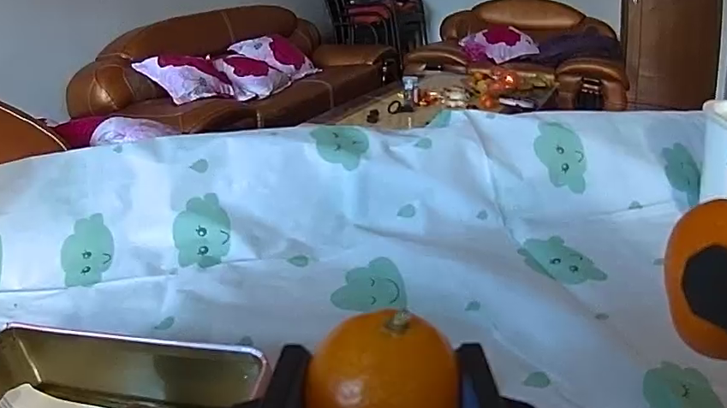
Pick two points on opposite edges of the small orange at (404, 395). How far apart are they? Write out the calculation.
Actual size ≈ 3.2 cm
Opposite edges: (305, 395), (458, 395)
Apparent size = 458 - 305 = 153 px
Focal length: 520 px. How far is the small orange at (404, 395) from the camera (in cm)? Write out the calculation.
Distance from the camera = focal length · actual size / apparent size = 520 · 3.2 / 153 = 10.9 cm
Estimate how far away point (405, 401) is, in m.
0.099
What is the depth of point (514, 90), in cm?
217.2
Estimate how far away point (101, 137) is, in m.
1.302
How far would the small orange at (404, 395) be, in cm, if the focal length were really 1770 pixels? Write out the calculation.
Distance from the camera = focal length · actual size / apparent size = 1770 · 3.2 / 153 = 37.0 cm
